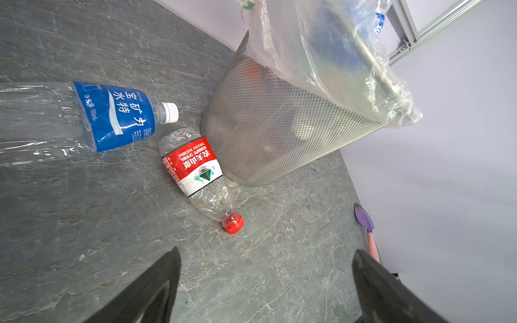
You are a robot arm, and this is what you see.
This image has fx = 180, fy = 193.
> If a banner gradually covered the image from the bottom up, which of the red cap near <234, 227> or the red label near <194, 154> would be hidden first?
the red cap
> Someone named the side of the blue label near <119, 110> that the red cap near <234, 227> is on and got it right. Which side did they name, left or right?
right
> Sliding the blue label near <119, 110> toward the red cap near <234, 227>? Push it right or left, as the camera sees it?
right
